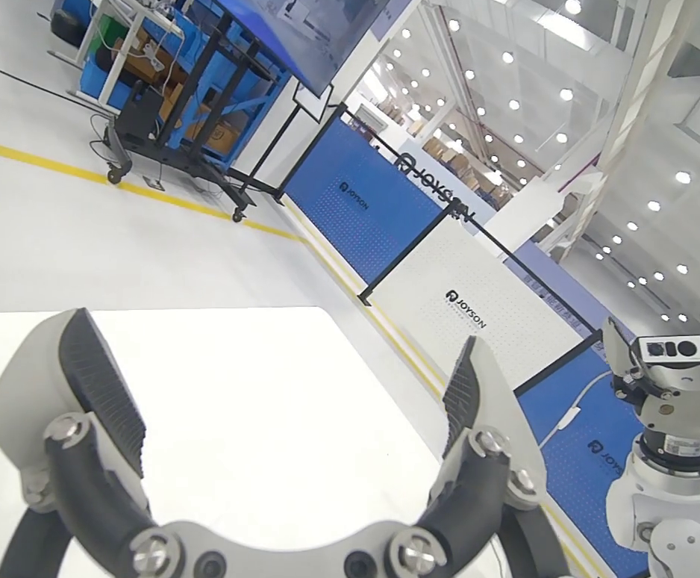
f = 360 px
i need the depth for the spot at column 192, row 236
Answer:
Approximately 82.4 in.
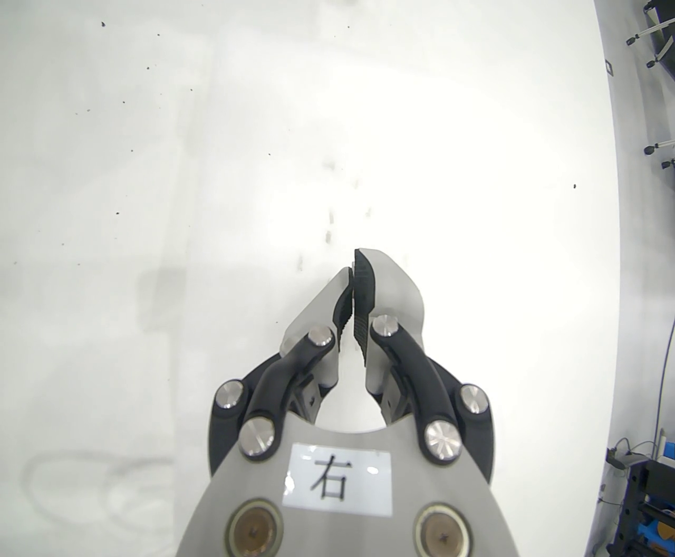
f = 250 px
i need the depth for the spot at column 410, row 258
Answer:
Approximately 7.4 in.
